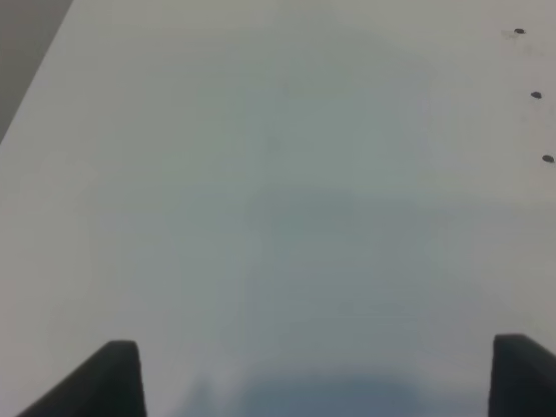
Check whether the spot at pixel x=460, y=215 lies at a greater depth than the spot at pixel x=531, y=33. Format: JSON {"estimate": false}
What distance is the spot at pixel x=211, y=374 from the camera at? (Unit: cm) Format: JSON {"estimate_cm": 31.7}
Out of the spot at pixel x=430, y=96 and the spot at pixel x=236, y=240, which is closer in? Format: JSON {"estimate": "spot at pixel x=236, y=240"}
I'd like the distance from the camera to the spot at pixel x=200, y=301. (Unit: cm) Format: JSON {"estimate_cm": 34.1}
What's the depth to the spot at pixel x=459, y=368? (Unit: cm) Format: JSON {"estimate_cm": 31.8}
